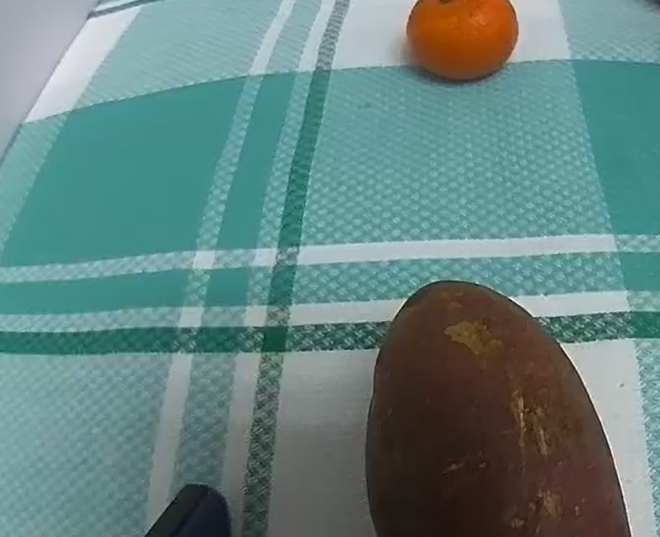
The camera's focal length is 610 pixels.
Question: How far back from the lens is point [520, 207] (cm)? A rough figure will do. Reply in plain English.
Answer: Measured from the camera, point [520, 207] is 14 centimetres away.

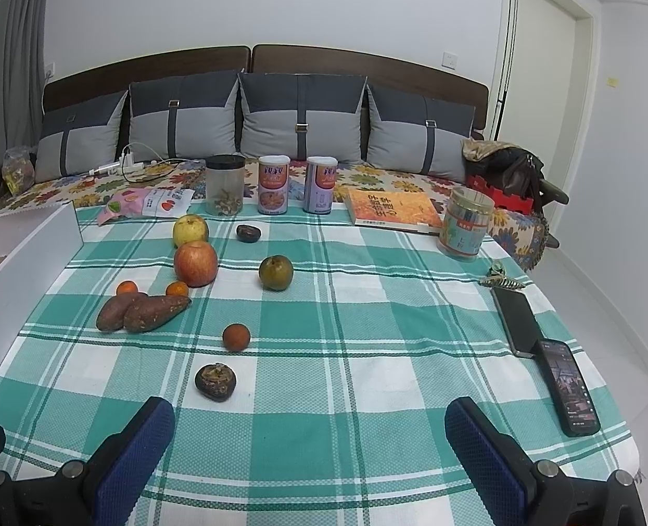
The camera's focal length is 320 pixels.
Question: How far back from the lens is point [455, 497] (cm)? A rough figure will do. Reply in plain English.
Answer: Measured from the camera, point [455, 497] is 22 centimetres away.

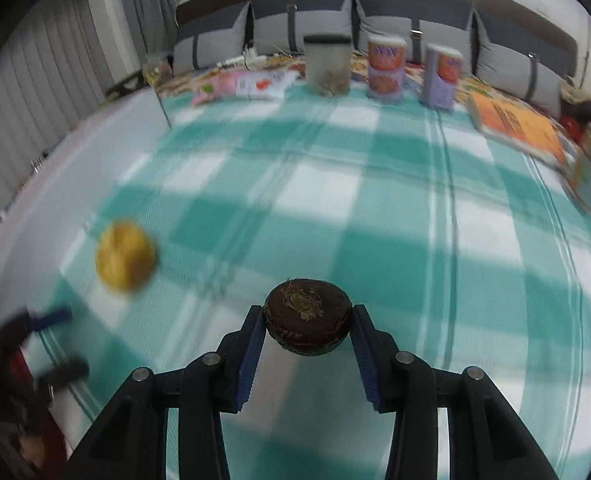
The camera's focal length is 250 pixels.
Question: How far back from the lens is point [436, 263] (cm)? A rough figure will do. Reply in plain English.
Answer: Measured from the camera, point [436, 263] is 17 centimetres away.

